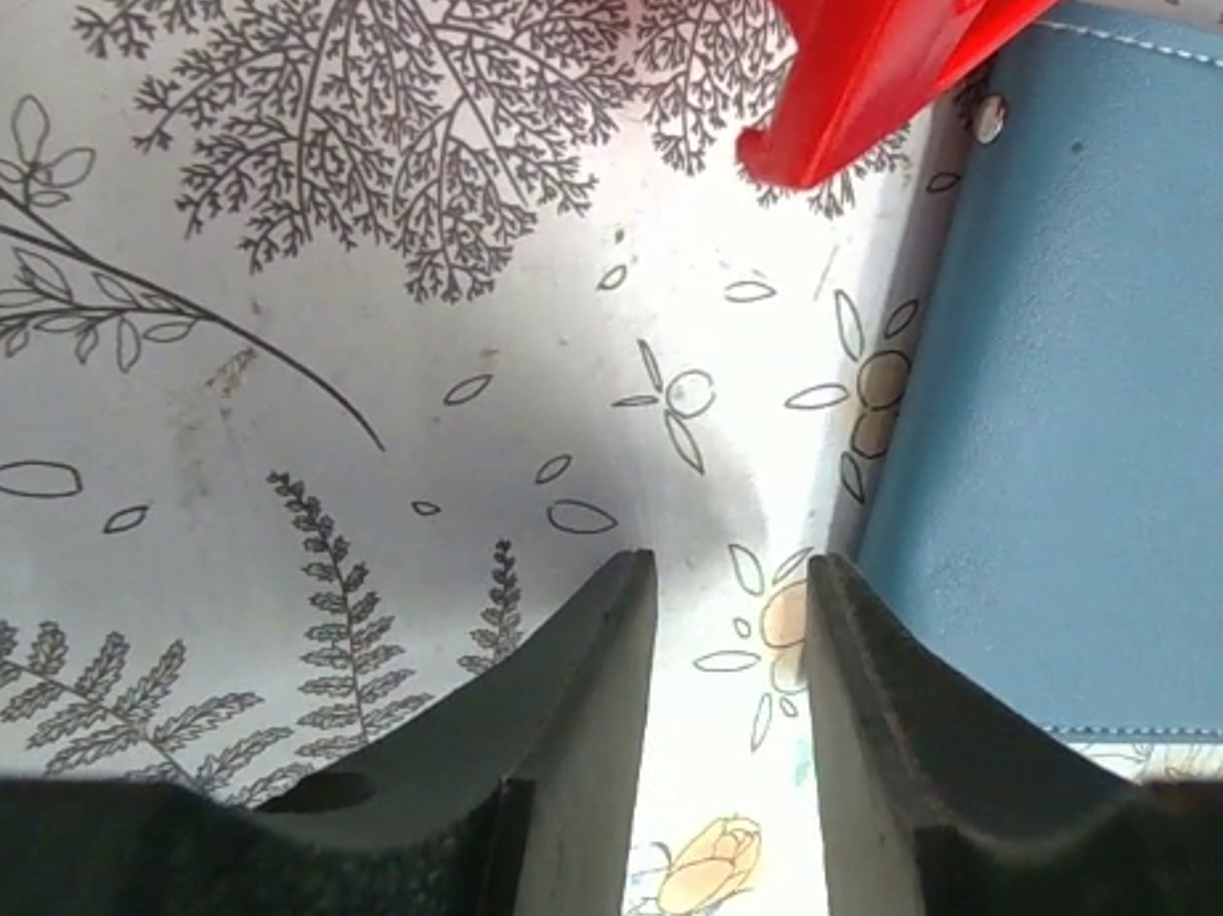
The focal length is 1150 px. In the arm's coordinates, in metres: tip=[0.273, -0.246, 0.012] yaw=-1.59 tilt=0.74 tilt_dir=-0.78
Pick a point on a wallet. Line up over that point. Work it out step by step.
Wallet: at (1221, 192)
Where the gripper would land: (698, 547)
Error right in the image ≈ 0.069 m
Error up in the image ≈ 0.045 m
Image right, in the arm's axes = (cos(yaw), sin(yaw)) = (cos(-1.59), sin(-1.59)) = (-0.019, -1.000)
Image up, in the arm's axes = (-sin(yaw), cos(yaw)) = (1.000, -0.019)
Move = error right × image right + error up × image up = 0.069 × (-0.019, -1.000) + 0.045 × (1.000, -0.019) = (0.044, -0.070) m
Target = tip + move = (0.273, -0.246) + (0.044, -0.070) = (0.317, -0.316) m
Distance to move = √(0.044² + (-0.070)²) = 0.083 m
Already lined up (within 0.02 m)? 0.083 ≥ 0.02, so no
